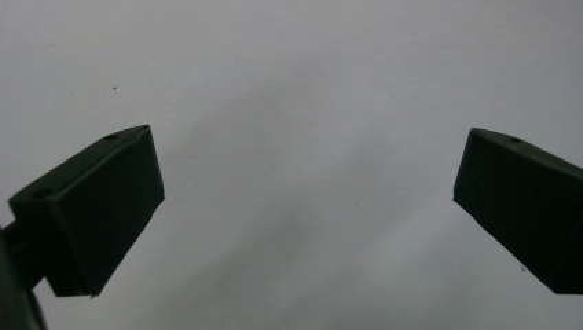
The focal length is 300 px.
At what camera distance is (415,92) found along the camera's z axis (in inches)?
7.07

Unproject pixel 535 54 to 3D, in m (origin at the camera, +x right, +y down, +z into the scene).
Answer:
(0.154, -0.070, 0.187)

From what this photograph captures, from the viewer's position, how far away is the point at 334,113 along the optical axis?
0.579 feet

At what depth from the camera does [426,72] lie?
0.607ft

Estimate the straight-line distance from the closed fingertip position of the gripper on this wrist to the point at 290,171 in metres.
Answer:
0.06

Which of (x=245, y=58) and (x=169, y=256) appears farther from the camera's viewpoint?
(x=245, y=58)

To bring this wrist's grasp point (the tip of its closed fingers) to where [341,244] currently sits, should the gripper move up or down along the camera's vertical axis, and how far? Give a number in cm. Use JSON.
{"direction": "down", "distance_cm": 4.4}

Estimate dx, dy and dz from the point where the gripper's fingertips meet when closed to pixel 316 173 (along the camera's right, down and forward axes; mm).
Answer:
(9, 9, 55)

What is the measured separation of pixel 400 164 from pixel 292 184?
0.06 metres

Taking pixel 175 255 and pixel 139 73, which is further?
pixel 139 73

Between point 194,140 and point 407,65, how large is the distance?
5.48 inches

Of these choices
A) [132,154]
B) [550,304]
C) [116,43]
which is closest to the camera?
[132,154]

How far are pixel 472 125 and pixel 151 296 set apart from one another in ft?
0.63

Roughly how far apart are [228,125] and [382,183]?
0.09 m

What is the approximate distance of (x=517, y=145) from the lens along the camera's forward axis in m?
0.07

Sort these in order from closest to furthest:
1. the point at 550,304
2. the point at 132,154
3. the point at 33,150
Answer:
the point at 132,154
the point at 550,304
the point at 33,150

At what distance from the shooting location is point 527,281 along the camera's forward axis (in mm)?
137

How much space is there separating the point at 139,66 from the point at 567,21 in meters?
0.28

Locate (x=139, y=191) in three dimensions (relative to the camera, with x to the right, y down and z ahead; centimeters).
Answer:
(-3.9, 0.7, 7.7)

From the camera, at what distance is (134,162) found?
2.96 inches

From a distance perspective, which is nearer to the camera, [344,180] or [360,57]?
[344,180]

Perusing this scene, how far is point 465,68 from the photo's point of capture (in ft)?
0.61

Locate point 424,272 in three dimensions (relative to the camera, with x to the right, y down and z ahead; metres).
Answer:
(0.063, 0.051, 0.141)

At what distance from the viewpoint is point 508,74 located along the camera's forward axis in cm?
18.2

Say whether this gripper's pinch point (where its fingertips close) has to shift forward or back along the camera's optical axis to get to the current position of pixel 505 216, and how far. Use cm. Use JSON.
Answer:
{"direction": "back", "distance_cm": 3.3}

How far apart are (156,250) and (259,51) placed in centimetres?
13.6

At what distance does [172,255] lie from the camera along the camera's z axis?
0.15 m
